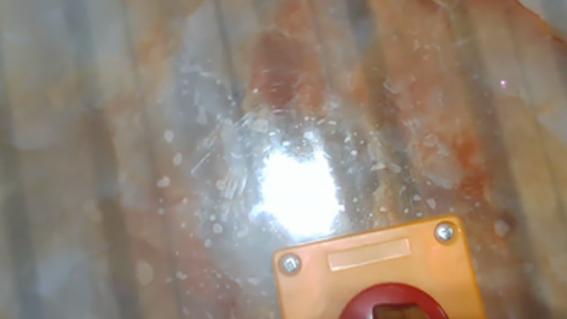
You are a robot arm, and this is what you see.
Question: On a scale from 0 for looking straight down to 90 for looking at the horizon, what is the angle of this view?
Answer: 9°

